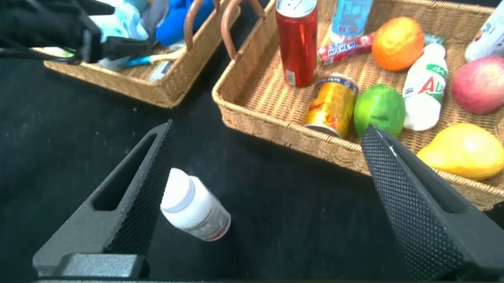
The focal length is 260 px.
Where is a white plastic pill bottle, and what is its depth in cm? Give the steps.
Position in the image: (194, 208)
Endpoints: (184, 231), (205, 187)
Apparent span = √((205 - 184)² + (231 - 187)²) = 49 px
Real span ≈ 5.3 cm
Distance = focal length · real span / apparent span = 260 · 5.3 / 49 = 28.1 cm
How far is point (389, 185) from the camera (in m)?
0.104
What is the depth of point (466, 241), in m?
0.069
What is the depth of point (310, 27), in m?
0.337
